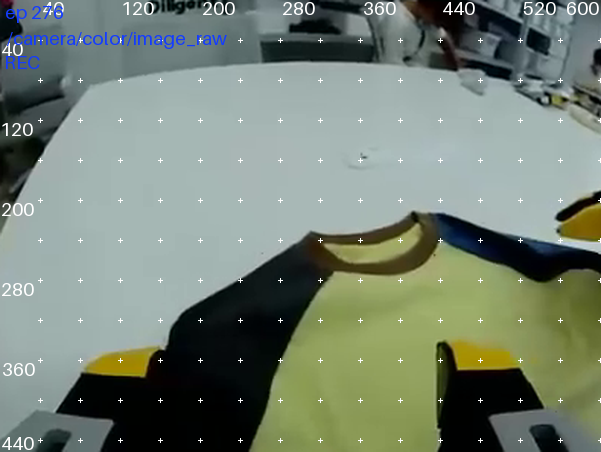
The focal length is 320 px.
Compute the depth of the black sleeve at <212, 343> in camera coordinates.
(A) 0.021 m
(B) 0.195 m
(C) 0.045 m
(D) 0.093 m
(B) 0.195 m
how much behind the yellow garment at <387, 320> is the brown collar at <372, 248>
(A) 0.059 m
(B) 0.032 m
(A) 0.059 m
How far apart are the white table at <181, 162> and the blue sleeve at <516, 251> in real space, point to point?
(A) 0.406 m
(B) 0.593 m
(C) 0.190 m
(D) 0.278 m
(A) 0.406 m
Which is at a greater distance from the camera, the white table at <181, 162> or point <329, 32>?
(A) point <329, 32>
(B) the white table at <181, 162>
(A) point <329, 32>
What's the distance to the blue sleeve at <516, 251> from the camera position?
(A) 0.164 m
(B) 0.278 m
(B) 0.278 m
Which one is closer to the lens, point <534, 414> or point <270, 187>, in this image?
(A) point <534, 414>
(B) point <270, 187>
(A) point <534, 414>
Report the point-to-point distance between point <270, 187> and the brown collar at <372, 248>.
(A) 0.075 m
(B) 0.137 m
(B) 0.137 m
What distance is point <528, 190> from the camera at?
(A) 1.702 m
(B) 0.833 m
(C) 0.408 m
(C) 0.408 m
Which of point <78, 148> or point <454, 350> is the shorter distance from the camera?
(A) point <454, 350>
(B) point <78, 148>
(A) point <454, 350>
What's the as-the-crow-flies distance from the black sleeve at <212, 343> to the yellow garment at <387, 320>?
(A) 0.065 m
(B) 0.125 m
(B) 0.125 m
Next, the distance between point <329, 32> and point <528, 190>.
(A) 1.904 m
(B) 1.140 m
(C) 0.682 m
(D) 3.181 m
(A) 1.904 m
